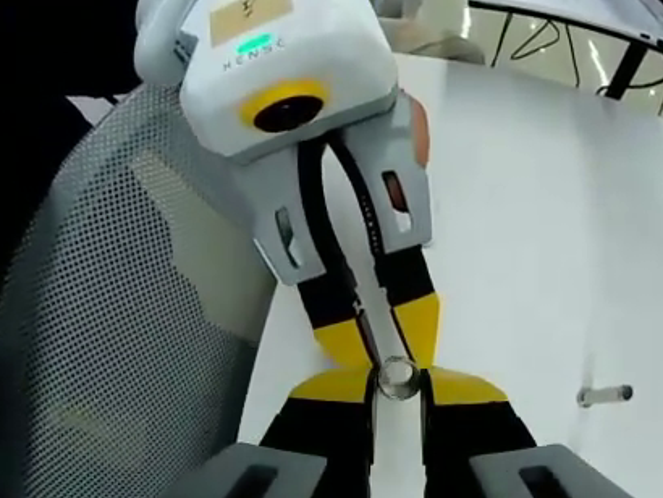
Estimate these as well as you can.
1. How far away does the surface at (x=154, y=76) sit from the point where this was shot?
Looks like 0.099 metres.
2. Where along the depth axis is the surface at (x=644, y=214), counting from the camera?
The surface at (x=644, y=214) sits about 0.251 metres away.
3. What distance is the surface at (x=374, y=63) from the camera at?
It's 0.093 metres away.
4. which one is more distant the surface at (x=101, y=304) or the surface at (x=327, y=267)
The surface at (x=101, y=304) is further away.
5. How far away does the surface at (x=487, y=371) sit from the point where this was shot?
Maybe 0.227 metres.
6. What distance separates the surface at (x=458, y=330) from the camera?
Roughly 0.244 metres from the viewpoint.
